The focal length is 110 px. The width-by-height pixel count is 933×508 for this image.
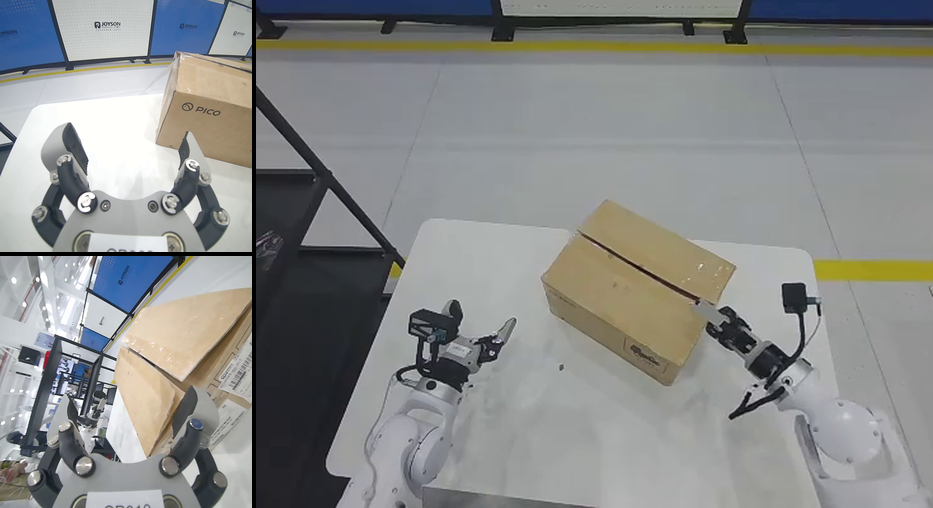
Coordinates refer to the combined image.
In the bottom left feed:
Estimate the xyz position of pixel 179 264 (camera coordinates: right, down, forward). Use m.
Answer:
(0.814, -1.804, 1.608)

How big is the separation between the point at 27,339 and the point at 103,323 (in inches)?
91.22

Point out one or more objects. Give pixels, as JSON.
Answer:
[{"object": "white label", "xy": [248, 365]}]

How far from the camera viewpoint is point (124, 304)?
2575 millimetres

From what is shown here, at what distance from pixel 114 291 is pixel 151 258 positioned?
92.7 centimetres

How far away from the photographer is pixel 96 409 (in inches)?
19.16

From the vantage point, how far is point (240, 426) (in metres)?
0.200

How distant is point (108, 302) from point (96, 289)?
344 millimetres

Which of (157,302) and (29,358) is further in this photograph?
(29,358)

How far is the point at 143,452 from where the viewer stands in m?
0.412

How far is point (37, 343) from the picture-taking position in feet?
11.642

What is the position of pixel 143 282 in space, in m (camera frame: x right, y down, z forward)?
(0.314, -1.820, 2.033)

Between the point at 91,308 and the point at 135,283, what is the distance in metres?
1.237

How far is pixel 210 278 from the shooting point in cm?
104.4

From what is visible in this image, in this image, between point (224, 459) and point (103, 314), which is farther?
point (103, 314)

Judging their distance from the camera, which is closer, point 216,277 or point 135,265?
point 216,277

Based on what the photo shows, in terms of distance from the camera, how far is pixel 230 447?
20.4cm

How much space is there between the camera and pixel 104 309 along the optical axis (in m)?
2.763
